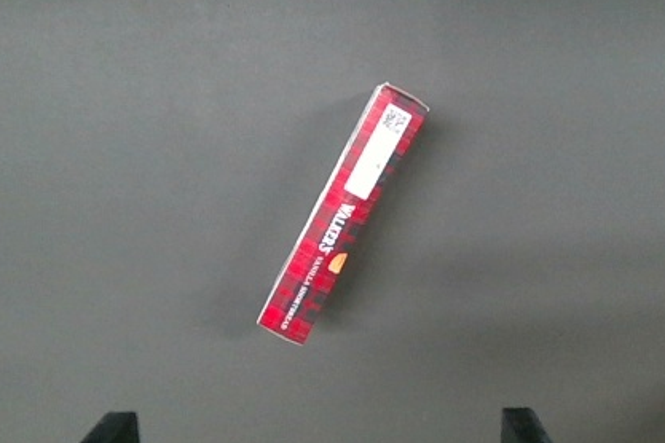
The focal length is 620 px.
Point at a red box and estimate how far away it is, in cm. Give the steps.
Location: (394, 115)
Endpoints: (276, 334), (406, 92)
Size in the image = √((406 − 276)² + (334 − 92)²) = 275 px
True size ≈ 21.7 cm
Depth = focal length × true size / size in the image = 620 × 21.7 / 275 = 48.9 cm
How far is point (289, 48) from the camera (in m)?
0.53
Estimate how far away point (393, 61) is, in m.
0.54
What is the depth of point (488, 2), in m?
0.53
